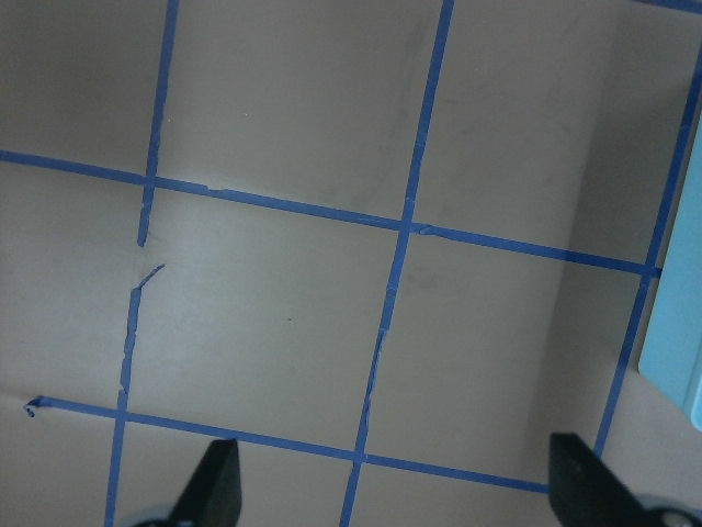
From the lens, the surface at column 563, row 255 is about 49.2 centimetres away.
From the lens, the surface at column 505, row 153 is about 47.9 centimetres away.
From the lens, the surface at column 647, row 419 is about 51.6 centimetres away.
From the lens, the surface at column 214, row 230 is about 49.4 centimetres away.
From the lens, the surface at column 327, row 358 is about 51.2 centimetres away.
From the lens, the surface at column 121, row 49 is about 47.0 centimetres away.
